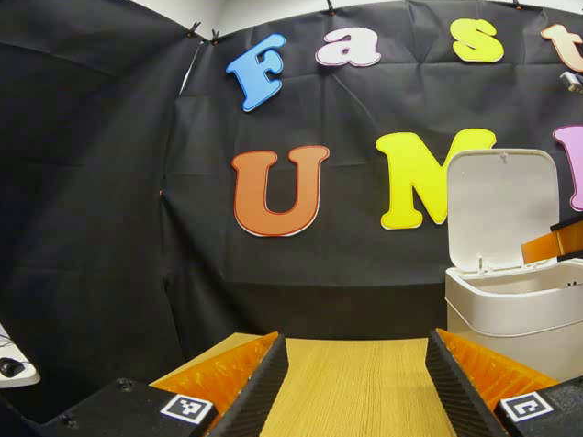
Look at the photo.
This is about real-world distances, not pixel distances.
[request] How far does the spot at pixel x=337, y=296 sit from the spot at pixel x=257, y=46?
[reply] 101.6cm
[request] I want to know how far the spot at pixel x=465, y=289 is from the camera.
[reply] 25.1cm
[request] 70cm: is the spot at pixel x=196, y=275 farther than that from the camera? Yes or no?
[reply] yes
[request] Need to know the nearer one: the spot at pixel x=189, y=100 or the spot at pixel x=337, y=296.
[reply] the spot at pixel x=337, y=296
